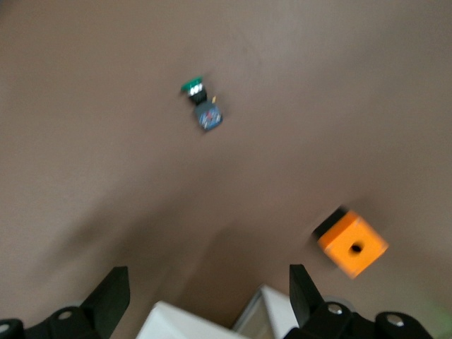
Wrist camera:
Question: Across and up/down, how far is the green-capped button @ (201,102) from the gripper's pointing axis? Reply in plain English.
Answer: The sideways and vertical offset from the gripper's axis to the green-capped button @ (201,102) is 27 mm to the left and 134 mm up.

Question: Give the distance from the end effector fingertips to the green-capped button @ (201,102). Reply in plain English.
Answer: The gap from the gripper tips to the green-capped button @ (201,102) is around 314 mm.

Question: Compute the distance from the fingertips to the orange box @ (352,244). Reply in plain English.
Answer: Right now, the orange box @ (352,244) is 364 mm from the gripper tips.

